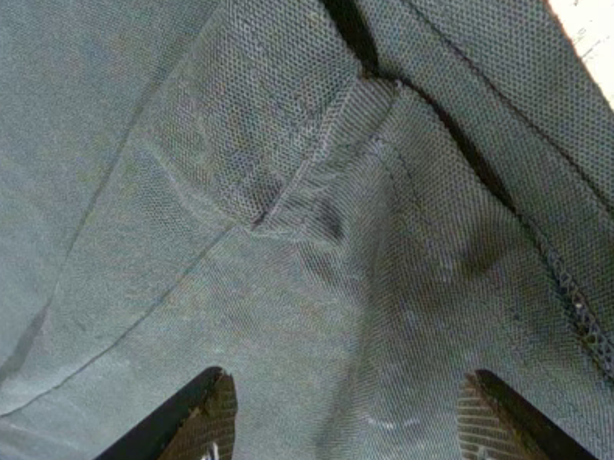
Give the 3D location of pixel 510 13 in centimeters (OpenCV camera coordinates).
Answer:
(3.7, -4.0, 8.8)

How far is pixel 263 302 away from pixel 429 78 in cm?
8.7

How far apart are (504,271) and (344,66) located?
58 mm

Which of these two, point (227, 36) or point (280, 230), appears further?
point (280, 230)

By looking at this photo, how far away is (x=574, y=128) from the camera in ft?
0.306

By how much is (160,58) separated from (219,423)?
91mm

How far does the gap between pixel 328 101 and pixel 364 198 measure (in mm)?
26

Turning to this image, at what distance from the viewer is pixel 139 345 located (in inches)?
8.17

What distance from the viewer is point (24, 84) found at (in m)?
0.162

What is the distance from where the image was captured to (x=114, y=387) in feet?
0.780

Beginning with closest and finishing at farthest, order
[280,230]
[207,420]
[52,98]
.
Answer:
1. [207,420]
2. [280,230]
3. [52,98]

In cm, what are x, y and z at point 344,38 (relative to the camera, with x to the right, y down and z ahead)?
(0.8, -4.0, 10.3)

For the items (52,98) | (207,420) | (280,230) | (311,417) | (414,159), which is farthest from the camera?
(311,417)

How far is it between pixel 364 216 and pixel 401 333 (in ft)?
0.112

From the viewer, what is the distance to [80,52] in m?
0.144

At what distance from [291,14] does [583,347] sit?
0.320 ft

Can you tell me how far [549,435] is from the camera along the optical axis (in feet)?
0.212

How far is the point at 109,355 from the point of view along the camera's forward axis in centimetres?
22.3

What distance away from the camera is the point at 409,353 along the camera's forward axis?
0.450ft

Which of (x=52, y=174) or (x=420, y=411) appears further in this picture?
(x=52, y=174)

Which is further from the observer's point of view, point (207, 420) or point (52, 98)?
point (52, 98)

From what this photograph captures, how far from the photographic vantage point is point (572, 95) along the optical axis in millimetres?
90

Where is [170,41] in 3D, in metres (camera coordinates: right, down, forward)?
(-0.034, -0.048, 0.128)
